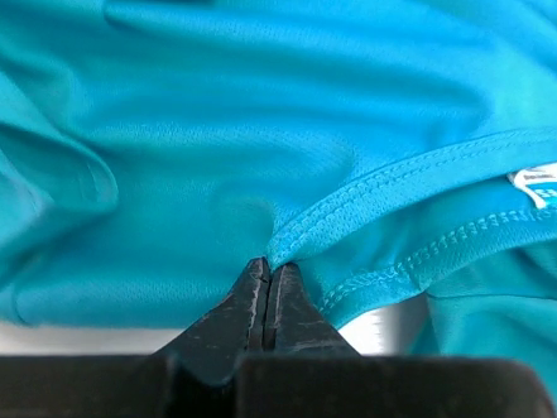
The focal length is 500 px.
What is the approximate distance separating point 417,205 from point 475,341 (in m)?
0.076

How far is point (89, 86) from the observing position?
0.185 m

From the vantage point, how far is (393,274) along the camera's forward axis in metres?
0.157

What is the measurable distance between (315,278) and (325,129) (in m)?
0.058

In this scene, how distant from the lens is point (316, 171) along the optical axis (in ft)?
0.591

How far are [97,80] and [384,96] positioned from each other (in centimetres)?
10.5

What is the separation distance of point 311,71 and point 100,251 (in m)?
0.105

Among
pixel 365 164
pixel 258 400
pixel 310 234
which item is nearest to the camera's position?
pixel 258 400

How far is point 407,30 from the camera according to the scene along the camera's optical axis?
18.4cm

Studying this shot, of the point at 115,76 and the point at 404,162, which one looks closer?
the point at 404,162

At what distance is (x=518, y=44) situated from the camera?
0.627ft

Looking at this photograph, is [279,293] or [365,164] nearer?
[279,293]

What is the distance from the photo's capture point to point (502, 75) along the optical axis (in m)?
0.175

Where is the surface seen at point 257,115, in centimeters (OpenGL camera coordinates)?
(-0.8, 3.4, -18.4)

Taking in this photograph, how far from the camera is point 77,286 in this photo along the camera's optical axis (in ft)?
0.617

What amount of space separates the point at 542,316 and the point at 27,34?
9.01 inches

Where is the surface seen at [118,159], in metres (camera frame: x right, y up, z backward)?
(-0.059, 0.018, -0.186)

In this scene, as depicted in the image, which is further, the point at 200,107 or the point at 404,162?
the point at 200,107

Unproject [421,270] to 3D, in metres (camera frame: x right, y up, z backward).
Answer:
(0.046, -0.020, -0.157)

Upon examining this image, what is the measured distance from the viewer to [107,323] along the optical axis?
19.4 cm

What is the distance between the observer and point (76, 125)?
18.1 cm

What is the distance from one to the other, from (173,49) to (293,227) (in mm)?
85

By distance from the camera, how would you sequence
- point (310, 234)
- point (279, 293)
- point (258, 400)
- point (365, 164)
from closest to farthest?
point (258, 400)
point (279, 293)
point (310, 234)
point (365, 164)
